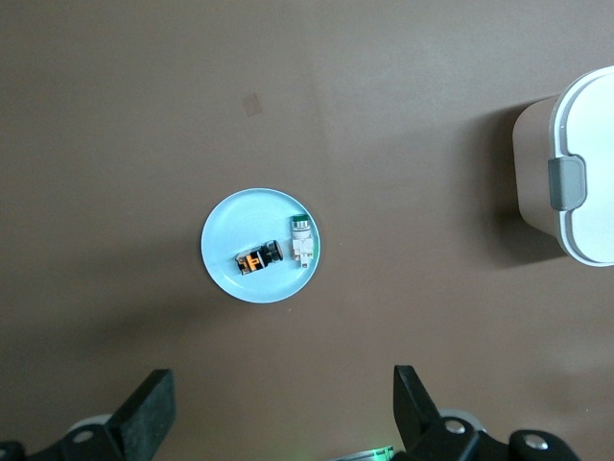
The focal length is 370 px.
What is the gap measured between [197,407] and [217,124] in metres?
0.488

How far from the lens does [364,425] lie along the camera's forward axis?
68.0 centimetres

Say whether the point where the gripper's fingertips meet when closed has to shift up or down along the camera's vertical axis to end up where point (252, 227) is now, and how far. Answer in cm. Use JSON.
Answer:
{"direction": "up", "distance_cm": 7.4}

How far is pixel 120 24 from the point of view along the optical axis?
1.709ft

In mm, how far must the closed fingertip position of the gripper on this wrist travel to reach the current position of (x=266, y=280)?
448

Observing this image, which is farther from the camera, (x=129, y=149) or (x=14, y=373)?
(x=14, y=373)

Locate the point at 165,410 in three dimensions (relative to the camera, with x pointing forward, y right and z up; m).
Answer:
(0.141, -0.055, -0.067)

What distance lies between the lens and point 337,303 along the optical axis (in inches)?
24.65

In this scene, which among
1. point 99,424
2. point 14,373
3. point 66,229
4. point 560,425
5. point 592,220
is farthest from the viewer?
point 560,425

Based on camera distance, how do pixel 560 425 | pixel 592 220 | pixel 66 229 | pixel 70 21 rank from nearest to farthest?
pixel 592 220 → pixel 70 21 → pixel 66 229 → pixel 560 425

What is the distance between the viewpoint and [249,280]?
607 mm

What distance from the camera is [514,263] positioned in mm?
622

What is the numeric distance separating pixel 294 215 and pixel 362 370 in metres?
0.301

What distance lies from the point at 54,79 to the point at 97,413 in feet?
1.819

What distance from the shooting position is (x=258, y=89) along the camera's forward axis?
54.7 cm

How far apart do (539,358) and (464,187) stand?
0.347m

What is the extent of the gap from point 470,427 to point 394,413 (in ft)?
0.164

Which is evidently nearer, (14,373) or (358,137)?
(358,137)

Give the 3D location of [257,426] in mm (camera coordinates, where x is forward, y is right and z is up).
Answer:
(672, -96, -350)

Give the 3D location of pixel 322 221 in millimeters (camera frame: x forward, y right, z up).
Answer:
(595, 20, 21)

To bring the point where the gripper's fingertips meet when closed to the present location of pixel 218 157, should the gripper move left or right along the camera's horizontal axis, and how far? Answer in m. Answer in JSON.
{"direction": "left", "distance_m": 0.130}

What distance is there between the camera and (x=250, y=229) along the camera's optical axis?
0.590 meters

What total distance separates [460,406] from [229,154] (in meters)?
0.602

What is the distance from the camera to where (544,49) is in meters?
0.550

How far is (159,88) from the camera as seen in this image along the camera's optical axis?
21.31 inches

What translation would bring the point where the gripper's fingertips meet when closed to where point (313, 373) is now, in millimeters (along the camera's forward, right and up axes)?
(488, 16, -181)
